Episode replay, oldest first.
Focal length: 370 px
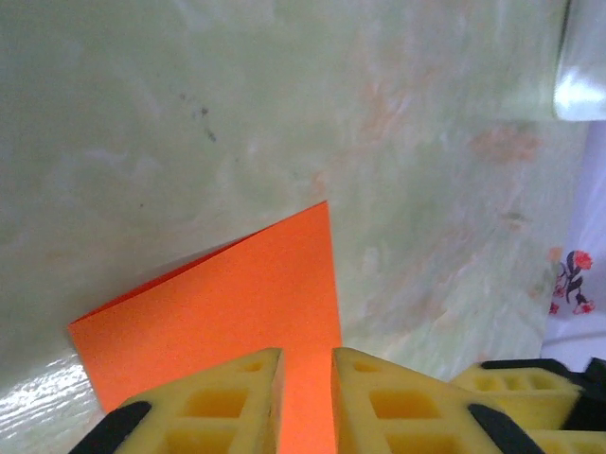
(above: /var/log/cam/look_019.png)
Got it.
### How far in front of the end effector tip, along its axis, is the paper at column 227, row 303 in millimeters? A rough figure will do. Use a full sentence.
The remaining forward travel before the fingers are even with the paper at column 227, row 303 is 29 millimeters.

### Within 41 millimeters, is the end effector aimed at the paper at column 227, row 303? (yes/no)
Yes.

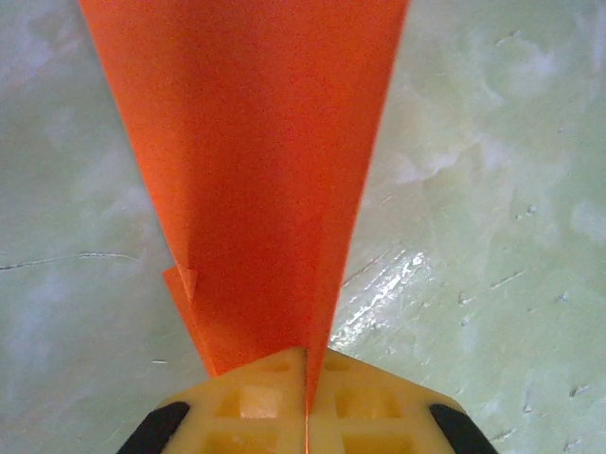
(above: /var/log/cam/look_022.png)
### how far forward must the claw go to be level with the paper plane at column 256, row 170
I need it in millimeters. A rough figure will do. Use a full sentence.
Measured along the approach axis, the fingertips are short of the paper plane at column 256, row 170 by 21 millimeters.

